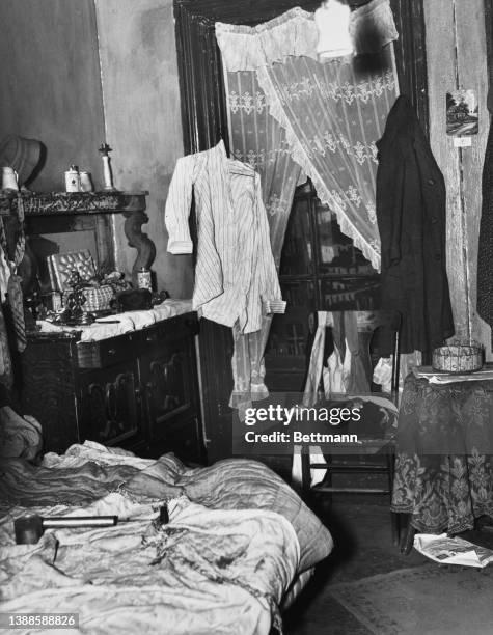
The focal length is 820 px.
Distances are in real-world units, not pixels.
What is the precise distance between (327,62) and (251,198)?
84 centimetres

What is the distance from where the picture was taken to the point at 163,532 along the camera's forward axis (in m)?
2.43

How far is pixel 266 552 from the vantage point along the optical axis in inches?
89.5

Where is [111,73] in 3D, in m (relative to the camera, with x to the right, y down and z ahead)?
(-0.82, -1.48, 4.94)

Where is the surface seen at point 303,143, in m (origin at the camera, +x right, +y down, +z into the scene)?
(0.32, -0.96, 4.52)

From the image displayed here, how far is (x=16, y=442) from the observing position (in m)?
3.71

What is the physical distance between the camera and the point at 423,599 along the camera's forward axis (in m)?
3.24

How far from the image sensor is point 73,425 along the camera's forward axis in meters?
3.89

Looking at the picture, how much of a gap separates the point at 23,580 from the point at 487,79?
3.27m

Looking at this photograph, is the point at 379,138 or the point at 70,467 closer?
the point at 70,467

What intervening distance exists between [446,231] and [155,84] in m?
1.92

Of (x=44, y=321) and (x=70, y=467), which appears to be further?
(x=44, y=321)

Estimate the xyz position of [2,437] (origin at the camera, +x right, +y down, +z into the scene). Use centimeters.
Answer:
(-110, 54, 368)

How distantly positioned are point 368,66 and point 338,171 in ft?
1.87

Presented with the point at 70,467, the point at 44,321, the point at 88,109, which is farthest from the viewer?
the point at 88,109

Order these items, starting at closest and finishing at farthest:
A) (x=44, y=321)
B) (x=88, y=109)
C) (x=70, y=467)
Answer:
(x=70, y=467) < (x=44, y=321) < (x=88, y=109)

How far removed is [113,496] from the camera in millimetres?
2662

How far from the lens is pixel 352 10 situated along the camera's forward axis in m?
4.36

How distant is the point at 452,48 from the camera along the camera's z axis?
4.19 m

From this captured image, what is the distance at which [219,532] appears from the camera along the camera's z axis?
2.38 metres

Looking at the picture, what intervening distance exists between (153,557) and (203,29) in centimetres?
332

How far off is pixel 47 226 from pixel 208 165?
3.14 feet
